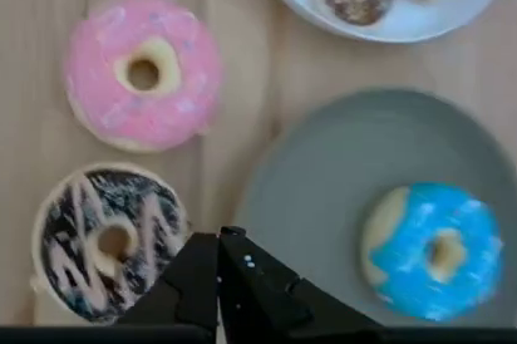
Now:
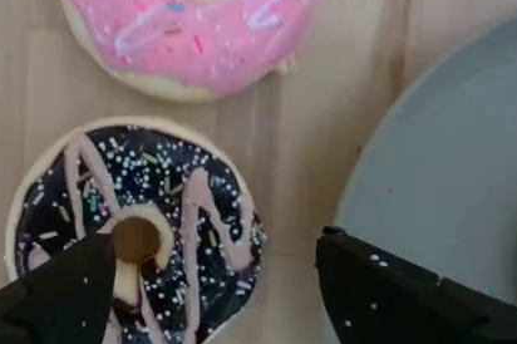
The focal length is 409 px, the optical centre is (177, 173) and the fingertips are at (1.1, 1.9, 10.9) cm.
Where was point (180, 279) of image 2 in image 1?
[142, 260]
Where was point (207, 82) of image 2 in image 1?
[156, 142]
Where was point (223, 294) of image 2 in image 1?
[168, 266]
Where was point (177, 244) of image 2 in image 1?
[140, 238]
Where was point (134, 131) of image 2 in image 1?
[114, 172]
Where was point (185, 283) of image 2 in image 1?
[145, 262]
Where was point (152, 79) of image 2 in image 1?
[123, 141]
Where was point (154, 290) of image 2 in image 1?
[127, 268]
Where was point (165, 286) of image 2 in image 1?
[133, 265]
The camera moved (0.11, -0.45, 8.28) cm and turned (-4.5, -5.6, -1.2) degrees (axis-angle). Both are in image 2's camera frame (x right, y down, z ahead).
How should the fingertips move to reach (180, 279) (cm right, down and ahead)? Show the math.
In image 1: (142, 260)
Lens distortion: small
Corrected for the turn = (142, 260) rotated by (4.5, 5.6, 1.2) degrees = (181, 226)
Shift in y = 226 - 279 = -53 px
Pixels from centre = 226 - 173 = 53 px
Depth = (focal length * move down - pixels from centre * move ahead) / shift = (409 * (-0.45) - 53 * 8.28) / (-53) = (-184.05 - 438.84) / (-53) = -622.89 / (-53) = 11.8 cm
Right of the camera = (x - centre x) * depth / focal length = (180 - 177) * 11.8 / 409 = 0.1 cm
Down from the camera = (y - centre y) * depth / focal length = (279 - 173) * 11.8 / 409 = 3.1 cm
Offset = (right, down, depth) - fingertips = (0.1, 3.1, 11.8) - (1.1, 1.9, 10.9) = (-1.0, 1.2, 0.9) cm
Between the fingers? maybe
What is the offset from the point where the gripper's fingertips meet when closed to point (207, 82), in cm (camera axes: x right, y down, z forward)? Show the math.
In image 1: (156, 142)
Lens distortion: small
Corrected for the turn = (156, 142) rotated by (4.5, 5.6, 1.2) degrees = (197, 109)
Shift in y = 109 - 82 = 27 px
Pixels from centre = 109 - 173 = -64 px
Depth = (focal length * move down - pixels from centre * move ahead) / shift = (409 * (-0.45) - (-64) * 8.28) / 27 = (-184.05 - (-529.92)) / 27 = 345.87 / 27 = 12.8 cm
Right of the camera = (x - centre x) * depth / focal length = (207 - 177) * 12.8 / 409 = 0.9 cm
Down from the camera = (y - centre y) * depth / focal length = (82 - 173) * 12.8 / 409 = -2.8 cm
Offset = (right, down, depth) - fingertips = (0.9, -2.8, 12.8) - (1.1, 1.9, 10.9) = (-0.2, -4.7, 1.9) cm
Between the fingers? no
